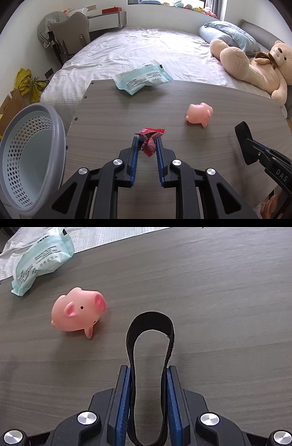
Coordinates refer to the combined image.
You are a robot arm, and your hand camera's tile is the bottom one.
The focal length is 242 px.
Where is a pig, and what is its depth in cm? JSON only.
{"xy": [79, 311], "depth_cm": 17.7}
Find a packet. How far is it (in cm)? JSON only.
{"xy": [42, 260], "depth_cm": 26.3}
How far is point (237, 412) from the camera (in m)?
0.119
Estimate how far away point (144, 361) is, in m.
0.162
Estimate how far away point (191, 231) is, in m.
0.231
